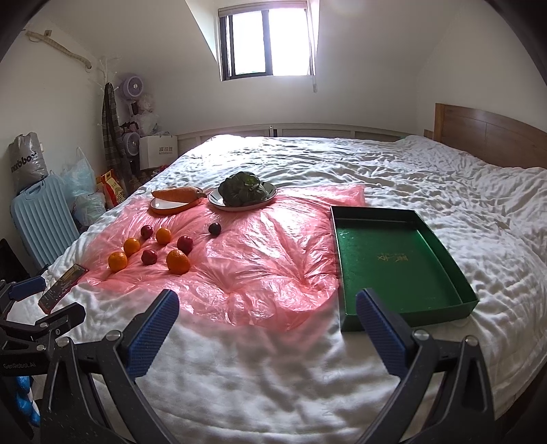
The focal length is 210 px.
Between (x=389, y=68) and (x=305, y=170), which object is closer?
(x=305, y=170)

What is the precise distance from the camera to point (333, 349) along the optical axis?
0.656 ft

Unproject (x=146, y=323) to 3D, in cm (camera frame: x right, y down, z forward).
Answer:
(-5.2, 4.1, 7.3)

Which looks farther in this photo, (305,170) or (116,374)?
(305,170)

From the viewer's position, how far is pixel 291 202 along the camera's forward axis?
52.7 cm

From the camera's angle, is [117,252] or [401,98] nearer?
[117,252]

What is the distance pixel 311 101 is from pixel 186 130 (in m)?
1.359

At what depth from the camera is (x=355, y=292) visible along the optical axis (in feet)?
0.903

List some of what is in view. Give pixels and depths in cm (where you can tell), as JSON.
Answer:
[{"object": "empty green tray", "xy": [393, 260], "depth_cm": 32.5}, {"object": "wooden headboard", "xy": [485, 137]}]

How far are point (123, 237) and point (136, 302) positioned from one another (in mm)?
250

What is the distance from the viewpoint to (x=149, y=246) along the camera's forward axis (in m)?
0.414

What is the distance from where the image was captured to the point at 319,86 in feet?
5.498

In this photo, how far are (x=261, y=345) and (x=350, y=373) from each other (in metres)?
0.106

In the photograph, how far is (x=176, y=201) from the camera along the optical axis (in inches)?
22.96

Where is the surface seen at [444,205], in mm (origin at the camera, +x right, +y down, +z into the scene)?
(556, -73, 484)

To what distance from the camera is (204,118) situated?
6.408 ft

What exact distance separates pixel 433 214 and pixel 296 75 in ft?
6.229

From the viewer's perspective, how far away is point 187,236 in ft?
1.430
